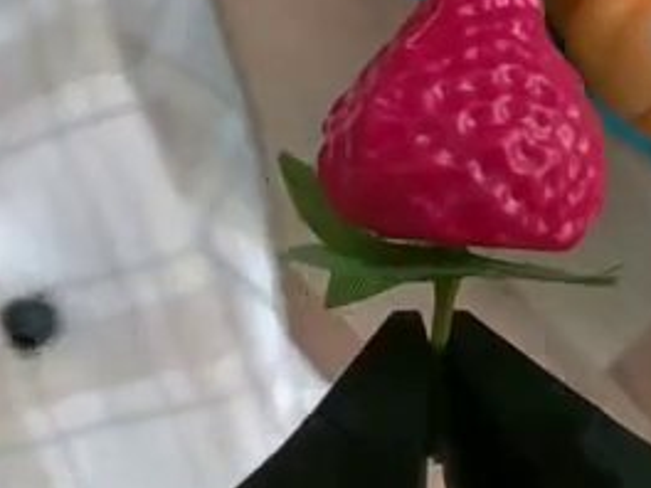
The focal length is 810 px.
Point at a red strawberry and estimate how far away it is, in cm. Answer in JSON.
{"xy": [459, 149], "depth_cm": 8.5}
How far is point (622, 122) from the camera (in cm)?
19.4
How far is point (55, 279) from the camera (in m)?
0.212
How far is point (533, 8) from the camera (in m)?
0.095
